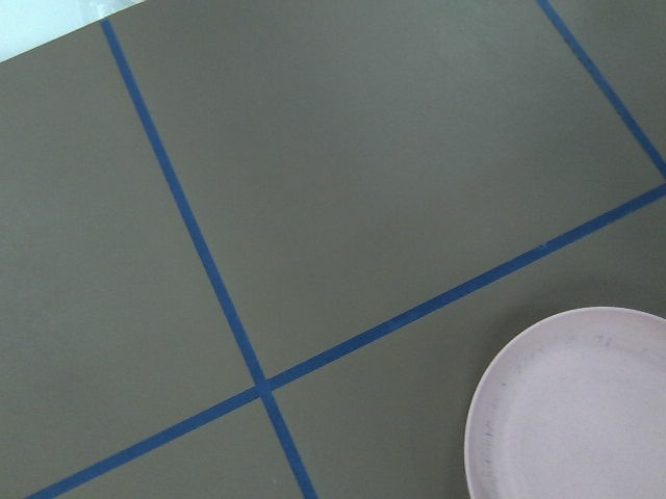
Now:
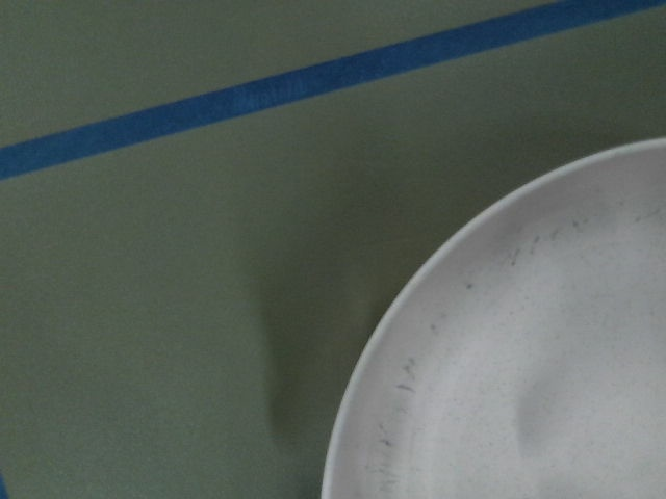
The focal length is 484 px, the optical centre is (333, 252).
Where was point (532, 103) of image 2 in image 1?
[532, 291]
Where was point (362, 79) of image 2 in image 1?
[460, 296]
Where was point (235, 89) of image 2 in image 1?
[411, 310]
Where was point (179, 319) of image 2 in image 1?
[407, 410]
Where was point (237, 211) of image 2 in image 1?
[422, 359]
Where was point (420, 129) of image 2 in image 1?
[489, 311]
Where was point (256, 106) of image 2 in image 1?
[420, 315]
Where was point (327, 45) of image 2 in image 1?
[443, 286]
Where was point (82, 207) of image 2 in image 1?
[360, 369]
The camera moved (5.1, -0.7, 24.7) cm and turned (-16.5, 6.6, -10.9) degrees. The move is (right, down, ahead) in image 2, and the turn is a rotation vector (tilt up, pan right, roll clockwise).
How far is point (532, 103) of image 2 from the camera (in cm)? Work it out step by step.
Same point in image 1: (532, 291)
Lens distortion: small
With the camera's turn undone = (532, 291) rotated by (16.5, -6.6, 10.9) degrees = (473, 183)
Shift in y = 183 − 103 = 80 px
Pixels from centre = 183 − 252 = -69 px
Depth = (focal length × move down − pixels from centre × move ahead) ÷ shift = (484 × (-0.7) − (-69) × 24.7) ÷ 80 = (-338.8 − (-1704.3)) ÷ 80 = 1365.5 ÷ 80 = 17.1 cm
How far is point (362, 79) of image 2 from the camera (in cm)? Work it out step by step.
Same point in image 1: (460, 296)
Lens distortion: small
With the camera's turn undone = (460, 296) rotated by (16.5, -6.6, 10.9) degrees = (406, 174)
Shift in y = 174 − 79 = 95 px
Pixels from centre = 174 − 252 = -78 px
Depth = (focal length × move down − pixels from centre × move ahead) ÷ shift = (484 × (-0.7) − (-78) × 24.7) ÷ 95 = (-338.8 − (-1926.6)) ÷ 95 = 1587.8 ÷ 95 = 16.7 cm
